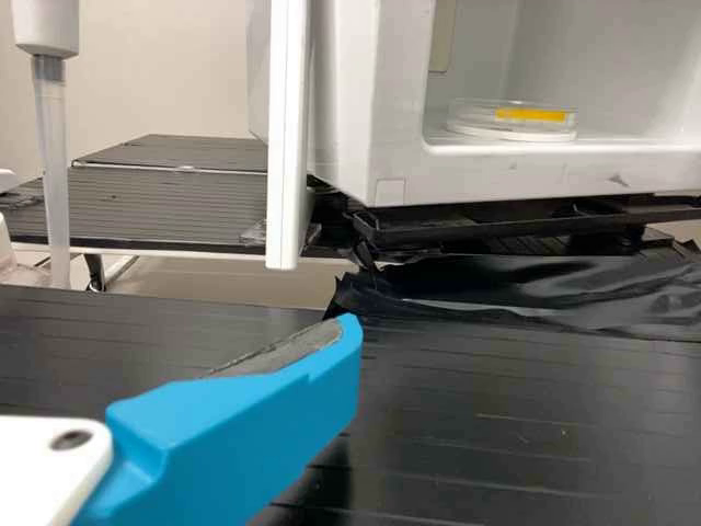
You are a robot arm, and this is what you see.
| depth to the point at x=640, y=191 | 0.382 m |
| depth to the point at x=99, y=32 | 0.803 m |
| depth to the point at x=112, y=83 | 0.829 m |
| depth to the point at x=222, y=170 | 0.538 m |
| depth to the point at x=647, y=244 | 0.385 m |
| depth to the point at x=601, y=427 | 0.194 m |
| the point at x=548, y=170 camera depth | 0.336 m |
